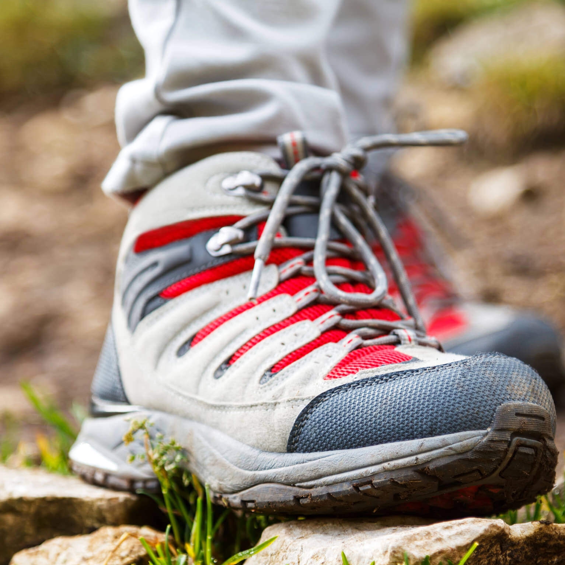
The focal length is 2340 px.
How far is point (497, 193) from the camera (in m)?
2.268
